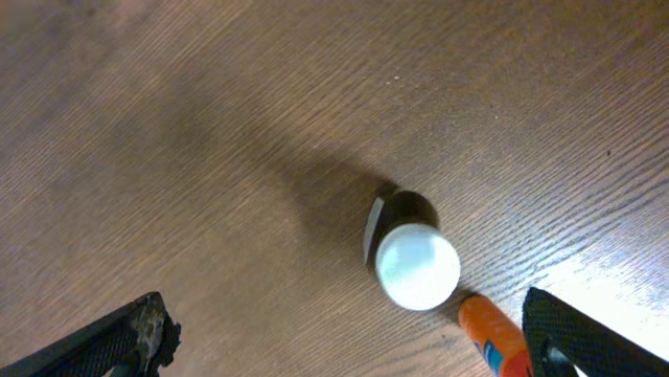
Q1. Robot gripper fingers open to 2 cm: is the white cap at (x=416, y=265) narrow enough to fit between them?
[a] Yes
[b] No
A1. b

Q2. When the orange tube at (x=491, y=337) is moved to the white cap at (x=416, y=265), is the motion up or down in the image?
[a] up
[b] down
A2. a

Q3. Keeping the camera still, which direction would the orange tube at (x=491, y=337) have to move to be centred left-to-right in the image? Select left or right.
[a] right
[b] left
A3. b

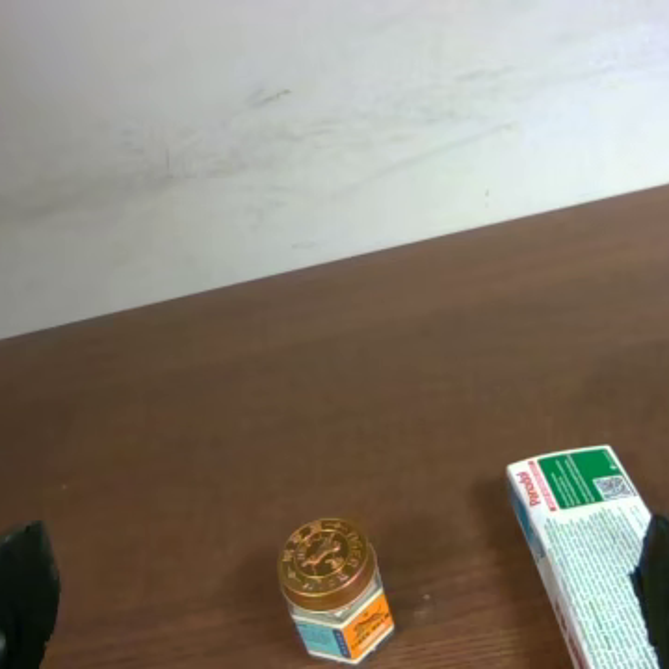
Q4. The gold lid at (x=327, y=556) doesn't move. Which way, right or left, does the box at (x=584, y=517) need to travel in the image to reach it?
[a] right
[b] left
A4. b

